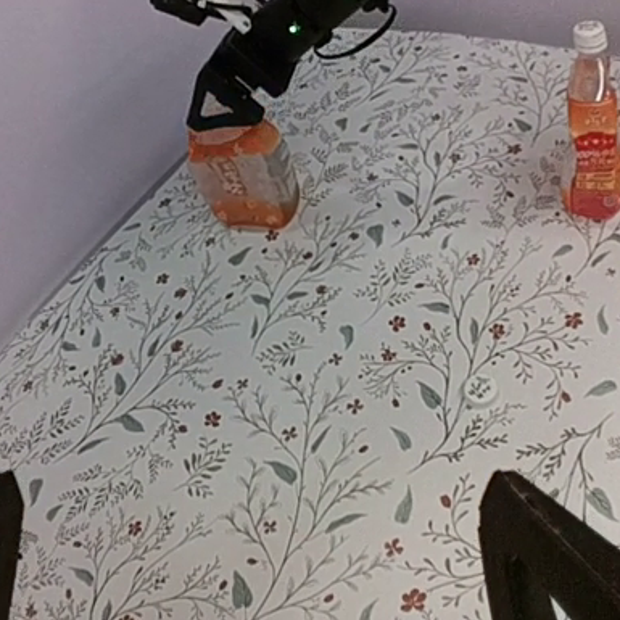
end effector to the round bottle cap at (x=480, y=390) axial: 263 millimetres
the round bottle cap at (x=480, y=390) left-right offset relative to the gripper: 196 millimetres right
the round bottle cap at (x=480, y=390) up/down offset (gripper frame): 216 millimetres down
